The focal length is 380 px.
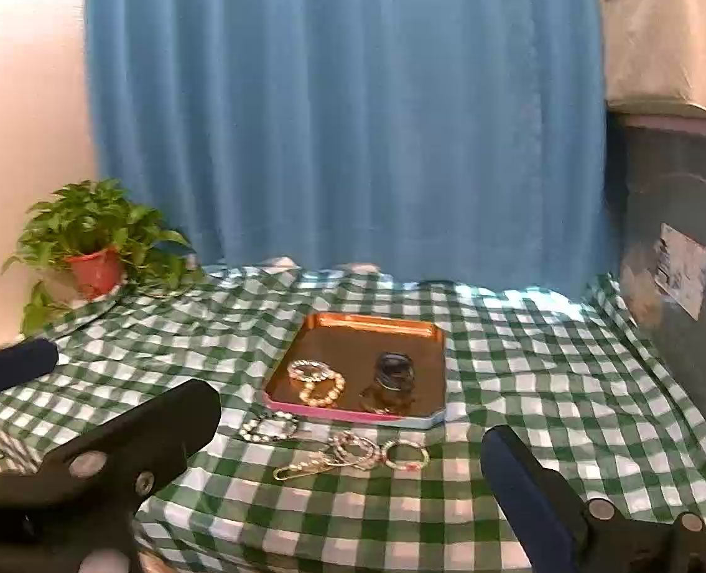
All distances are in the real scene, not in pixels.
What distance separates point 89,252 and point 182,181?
0.920 feet

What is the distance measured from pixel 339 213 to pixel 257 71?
0.384 m

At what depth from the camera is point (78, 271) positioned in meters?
0.717

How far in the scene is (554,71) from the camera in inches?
23.47

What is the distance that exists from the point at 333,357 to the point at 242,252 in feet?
1.372

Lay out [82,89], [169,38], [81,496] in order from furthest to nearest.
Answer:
1. [82,89]
2. [169,38]
3. [81,496]

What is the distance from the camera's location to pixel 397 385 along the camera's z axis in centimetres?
50.0

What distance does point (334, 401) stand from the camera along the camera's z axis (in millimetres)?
508

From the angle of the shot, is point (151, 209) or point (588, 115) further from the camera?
point (151, 209)

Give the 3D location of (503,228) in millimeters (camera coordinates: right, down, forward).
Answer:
(305, -121, 728)

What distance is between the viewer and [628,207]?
661 millimetres

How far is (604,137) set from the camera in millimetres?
579

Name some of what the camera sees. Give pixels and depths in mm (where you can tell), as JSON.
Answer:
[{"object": "tangled bracelet", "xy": [353, 449]}, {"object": "blue curtain", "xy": [339, 81], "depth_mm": 734}, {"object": "beige box", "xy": [688, 7]}, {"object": "gold clip", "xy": [306, 466], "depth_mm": 402}, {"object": "small ring bracelet", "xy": [405, 454]}, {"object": "red pot", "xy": [94, 262], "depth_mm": 712}]

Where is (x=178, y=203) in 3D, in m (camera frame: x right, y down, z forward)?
(-0.432, -0.215, 0.873)

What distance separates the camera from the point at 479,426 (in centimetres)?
44.8

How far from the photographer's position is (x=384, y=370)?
52.5 centimetres

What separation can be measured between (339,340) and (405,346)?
114 millimetres

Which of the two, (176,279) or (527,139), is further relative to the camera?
(176,279)
